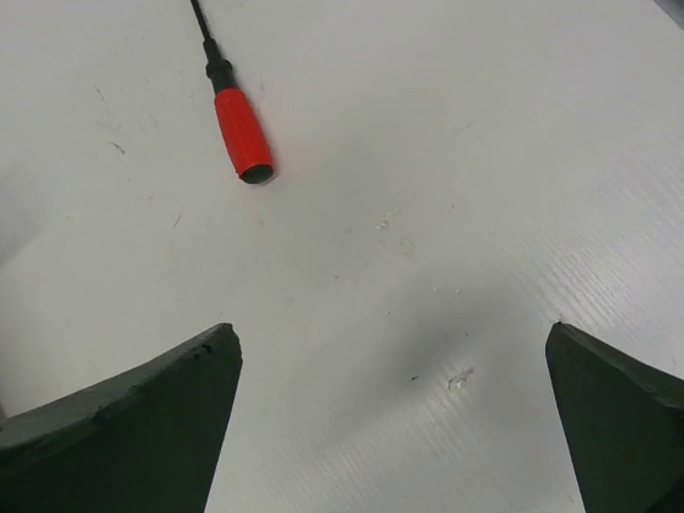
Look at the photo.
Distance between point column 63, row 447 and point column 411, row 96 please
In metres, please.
~0.264 metres.
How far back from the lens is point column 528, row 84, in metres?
~0.279 metres.
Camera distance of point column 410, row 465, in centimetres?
~27.4 centimetres.
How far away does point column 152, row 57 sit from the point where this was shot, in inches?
~14.2 inches.
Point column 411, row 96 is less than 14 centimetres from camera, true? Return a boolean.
False
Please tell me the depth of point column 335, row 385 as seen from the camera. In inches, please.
~11.5 inches.
